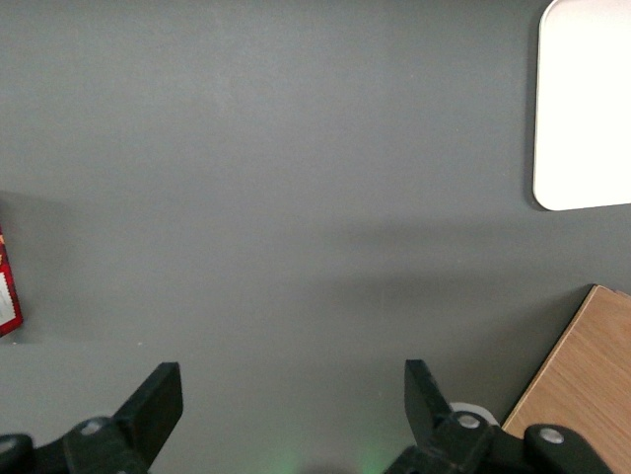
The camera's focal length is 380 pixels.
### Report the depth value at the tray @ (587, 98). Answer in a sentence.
Measured from the camera, the tray @ (587, 98) is 19.1 inches away.

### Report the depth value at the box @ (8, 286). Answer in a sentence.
Measured from the camera, the box @ (8, 286) is 22.2 inches away.

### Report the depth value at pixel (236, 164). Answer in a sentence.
Measured from the camera, pixel (236, 164) is 20.4 inches away.

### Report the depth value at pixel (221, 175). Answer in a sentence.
Measured from the camera, pixel (221, 175) is 20.6 inches away.

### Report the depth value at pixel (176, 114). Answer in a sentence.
Measured from the camera, pixel (176, 114) is 19.7 inches away.

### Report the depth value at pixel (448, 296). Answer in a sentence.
Measured from the camera, pixel (448, 296) is 22.2 inches away.

